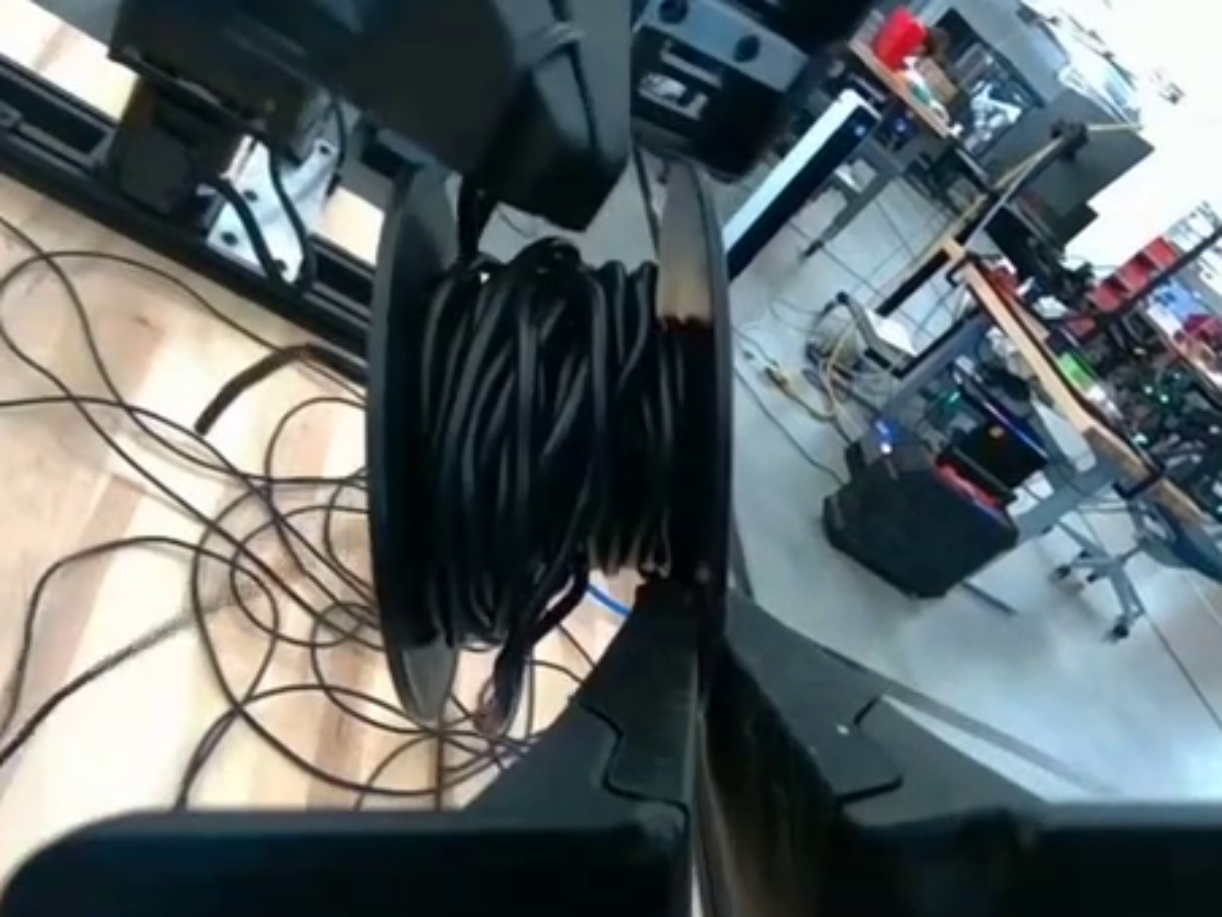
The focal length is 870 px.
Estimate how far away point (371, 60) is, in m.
0.116
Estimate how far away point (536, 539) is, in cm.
11.2
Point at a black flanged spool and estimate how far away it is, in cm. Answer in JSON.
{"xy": [420, 239], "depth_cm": 11.8}
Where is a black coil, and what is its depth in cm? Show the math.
Pixel: (550, 393)
Opposite edges: (423, 476), (677, 489)
Apparent size = √((677 − 423)² + (489 − 476)²) = 254 px
Real size ≈ 3.2 cm
Depth = focal length × real size / apparent size = 870 × 3.2 / 254 = 11.0 cm
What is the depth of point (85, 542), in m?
0.346
